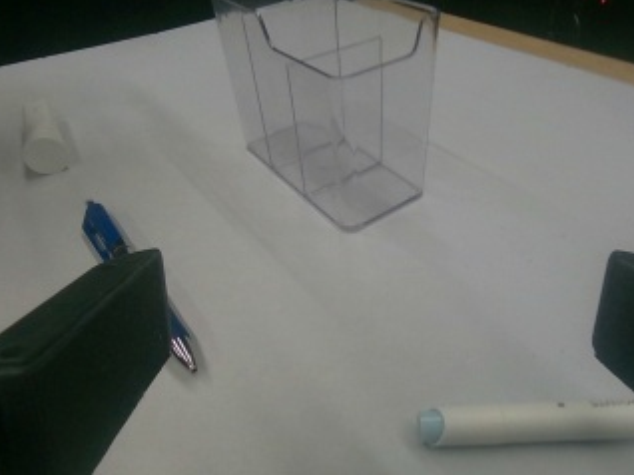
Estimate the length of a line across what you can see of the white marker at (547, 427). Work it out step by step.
True span ≈ 1.2 cm
Endpoints: (546, 404), (548, 442)
Apparent span = sqrt((548 - 546)^2 + (442 - 404)^2) = 38 px
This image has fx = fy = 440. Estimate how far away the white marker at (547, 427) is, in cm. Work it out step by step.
Distance from the camera = focal length * true span / apparent span = 440 * 1.2 / 38 = 13.9 cm
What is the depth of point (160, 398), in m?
0.172
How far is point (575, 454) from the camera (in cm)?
14.6
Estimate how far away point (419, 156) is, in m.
0.238
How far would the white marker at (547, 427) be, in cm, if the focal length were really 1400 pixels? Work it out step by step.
Distance from the camera = focal length * true span / apparent span = 1400 * 1.2 / 38 = 44.2 cm
